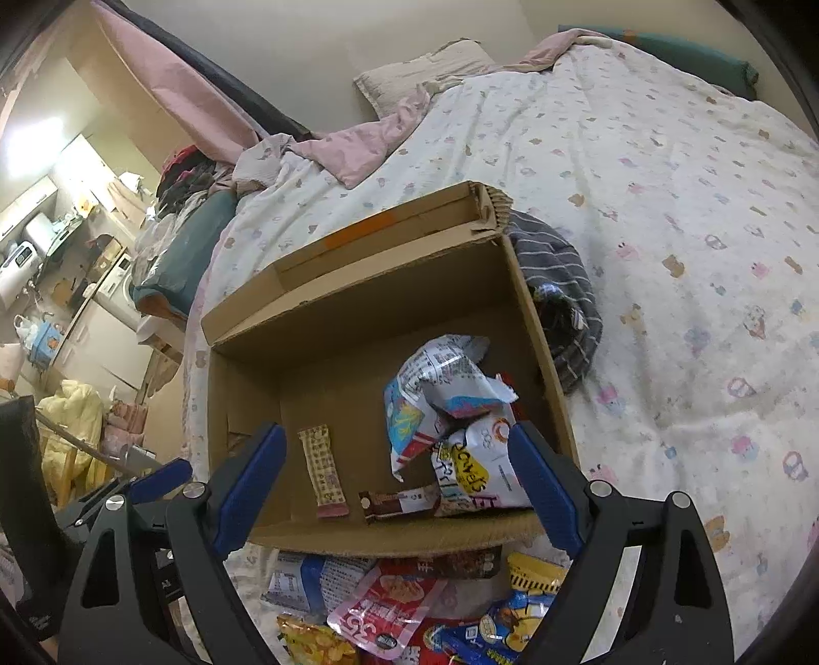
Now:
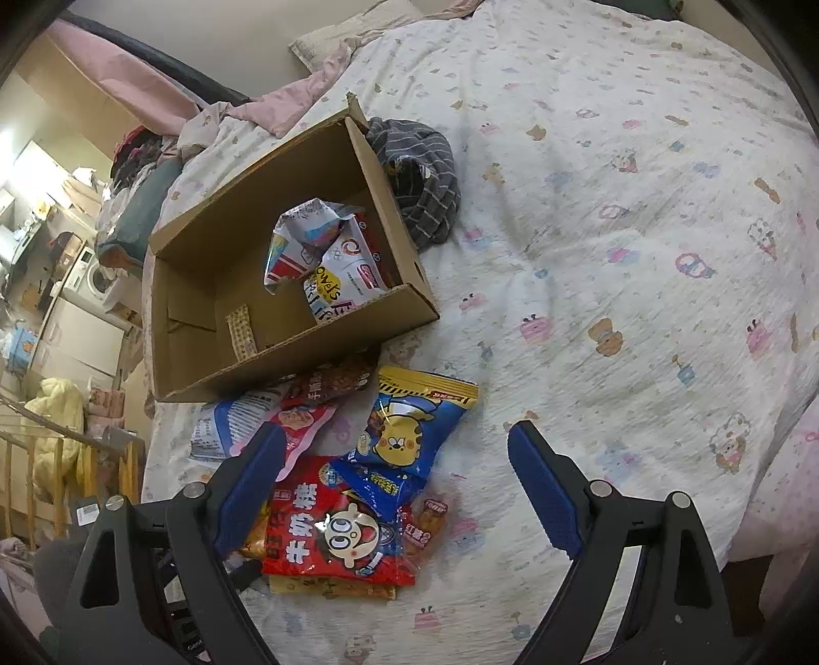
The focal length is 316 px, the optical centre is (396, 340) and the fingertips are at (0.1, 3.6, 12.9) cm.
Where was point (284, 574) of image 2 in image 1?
out of view
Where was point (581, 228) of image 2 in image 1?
[710, 403]
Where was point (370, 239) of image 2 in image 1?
[518, 409]
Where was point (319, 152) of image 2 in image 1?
[456, 267]
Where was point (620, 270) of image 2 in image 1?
[740, 467]
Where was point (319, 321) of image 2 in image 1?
[447, 503]
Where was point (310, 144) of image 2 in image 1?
[450, 259]
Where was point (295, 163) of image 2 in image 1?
[422, 276]
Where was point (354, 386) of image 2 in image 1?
[477, 569]
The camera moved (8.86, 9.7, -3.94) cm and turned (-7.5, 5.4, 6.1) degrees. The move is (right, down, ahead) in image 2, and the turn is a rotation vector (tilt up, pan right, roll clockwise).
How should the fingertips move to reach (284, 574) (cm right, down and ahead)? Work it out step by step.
Match in image 1: out of view, so can't triangulate
Depth by eye ≈ 17.2 cm
Right of the camera ≈ -8.2 cm
Down from the camera ≈ 17.1 cm
Offset = (right, down, depth) − fingertips = (-8.2, 17.1, 17.2) − (0.1, 3.6, 12.9) = (-8.3, 13.5, 4.3) cm
Would closing now pinch that exact spot? no
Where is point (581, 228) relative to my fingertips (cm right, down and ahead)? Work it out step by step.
Match in image 1: (710, 403)
Lens distortion: too large to triangulate
Depth by eye ≈ 21.7 cm
Right of the camera ≈ 15.3 cm
Down from the camera ≈ -9.3 cm
Offset = (right, down, depth) − fingertips = (15.3, -9.3, 21.7) − (0.1, 3.6, 12.9) = (15.2, -12.9, 8.8) cm
Would closing now pinch that exact spot? no
